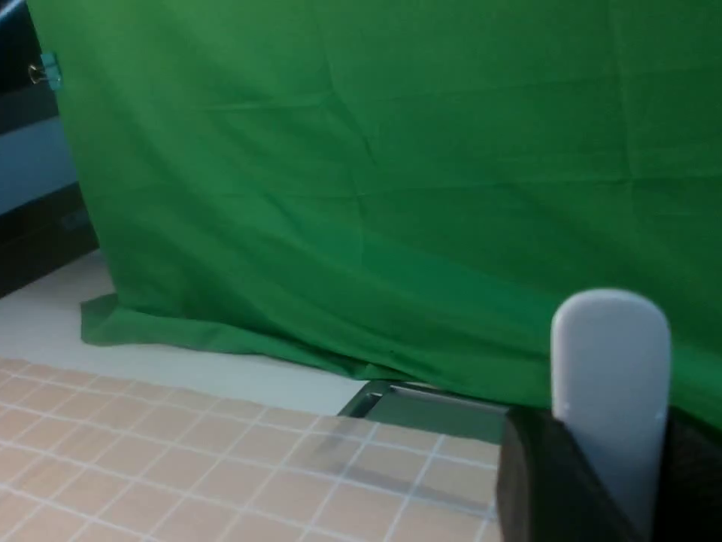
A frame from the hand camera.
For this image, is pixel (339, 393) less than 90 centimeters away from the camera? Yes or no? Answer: Yes
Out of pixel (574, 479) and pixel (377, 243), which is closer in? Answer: Pixel (574, 479)
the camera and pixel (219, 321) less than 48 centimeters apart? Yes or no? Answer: No
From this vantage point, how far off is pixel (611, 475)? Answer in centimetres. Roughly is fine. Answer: 11 centimeters
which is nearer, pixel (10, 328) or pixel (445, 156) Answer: Pixel (445, 156)
